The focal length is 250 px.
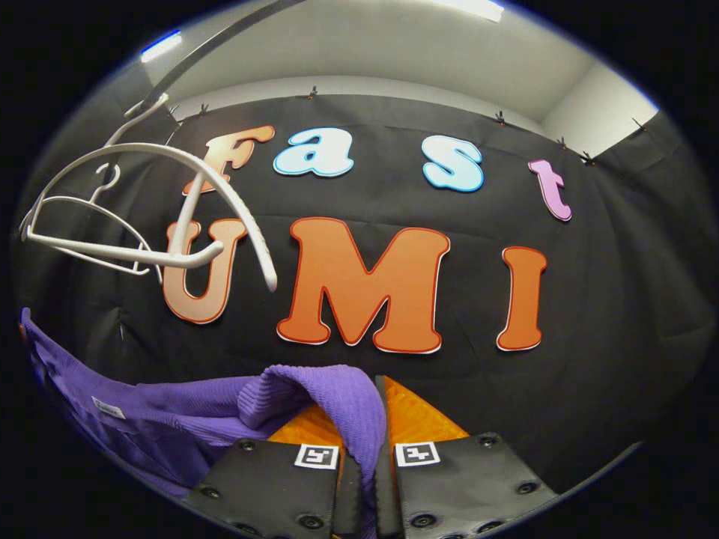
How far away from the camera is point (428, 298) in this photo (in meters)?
0.51

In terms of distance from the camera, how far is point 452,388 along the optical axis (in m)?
0.45

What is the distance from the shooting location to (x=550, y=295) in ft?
1.66

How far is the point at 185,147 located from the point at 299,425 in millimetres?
1174

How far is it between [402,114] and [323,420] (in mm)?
970

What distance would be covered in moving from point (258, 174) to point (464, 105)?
3.128ft

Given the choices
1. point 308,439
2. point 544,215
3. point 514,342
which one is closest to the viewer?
point 308,439

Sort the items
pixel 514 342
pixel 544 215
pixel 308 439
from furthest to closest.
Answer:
1. pixel 544 215
2. pixel 514 342
3. pixel 308 439

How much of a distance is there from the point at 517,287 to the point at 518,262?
76 millimetres

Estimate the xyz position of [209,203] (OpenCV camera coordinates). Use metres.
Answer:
(-0.455, -0.228, 0.601)

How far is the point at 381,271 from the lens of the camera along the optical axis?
1.722 ft

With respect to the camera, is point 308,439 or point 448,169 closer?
point 308,439

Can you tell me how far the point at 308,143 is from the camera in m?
0.67

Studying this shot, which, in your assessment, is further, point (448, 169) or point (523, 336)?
point (448, 169)

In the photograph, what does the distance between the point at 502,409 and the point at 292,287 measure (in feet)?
2.04

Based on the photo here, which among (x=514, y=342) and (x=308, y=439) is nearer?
(x=308, y=439)

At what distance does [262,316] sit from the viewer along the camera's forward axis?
51.7 cm

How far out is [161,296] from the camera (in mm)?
563

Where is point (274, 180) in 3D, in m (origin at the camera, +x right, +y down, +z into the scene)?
(-0.242, -0.287, 0.611)

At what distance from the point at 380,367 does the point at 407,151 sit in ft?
2.20

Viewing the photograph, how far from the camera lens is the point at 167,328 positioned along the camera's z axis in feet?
1.75

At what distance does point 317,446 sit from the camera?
6.4 centimetres

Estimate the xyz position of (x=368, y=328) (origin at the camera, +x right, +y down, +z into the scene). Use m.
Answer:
(0.020, 0.140, 0.490)
